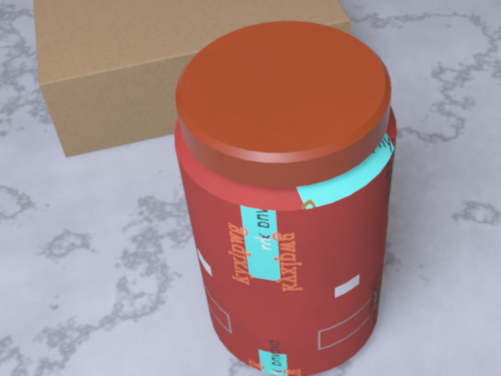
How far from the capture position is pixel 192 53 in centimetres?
37.9

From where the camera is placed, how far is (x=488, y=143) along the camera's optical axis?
1.291 feet

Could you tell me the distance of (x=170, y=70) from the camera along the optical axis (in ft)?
1.257

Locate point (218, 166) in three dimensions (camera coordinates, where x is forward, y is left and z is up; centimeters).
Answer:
(22.5, 1.0, 0.7)

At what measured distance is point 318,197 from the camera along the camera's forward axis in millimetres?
226

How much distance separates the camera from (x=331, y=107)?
226 mm

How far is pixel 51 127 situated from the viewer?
42.8 cm

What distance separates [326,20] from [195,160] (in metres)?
0.180

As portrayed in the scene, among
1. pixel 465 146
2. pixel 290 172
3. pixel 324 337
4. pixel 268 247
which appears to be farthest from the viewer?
pixel 465 146

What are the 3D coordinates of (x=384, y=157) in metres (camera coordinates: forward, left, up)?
(0.236, -0.043, 0.010)

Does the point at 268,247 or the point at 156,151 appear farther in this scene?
the point at 156,151

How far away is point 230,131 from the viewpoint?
0.728 ft

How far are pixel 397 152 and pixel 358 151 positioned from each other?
7.02 inches

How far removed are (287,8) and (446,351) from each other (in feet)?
0.652

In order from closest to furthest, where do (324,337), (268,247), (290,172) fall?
(290,172)
(268,247)
(324,337)

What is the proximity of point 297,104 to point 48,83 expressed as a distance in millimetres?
187

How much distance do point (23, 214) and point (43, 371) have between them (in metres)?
0.096

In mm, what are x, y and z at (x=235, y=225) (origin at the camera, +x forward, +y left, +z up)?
(237, 5, -12)

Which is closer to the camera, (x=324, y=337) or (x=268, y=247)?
(x=268, y=247)

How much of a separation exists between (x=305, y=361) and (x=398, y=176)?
5.04 inches

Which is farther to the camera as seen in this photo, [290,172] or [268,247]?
[268,247]

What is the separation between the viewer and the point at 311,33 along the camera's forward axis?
25.2 cm

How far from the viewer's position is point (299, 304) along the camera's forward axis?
26.4cm
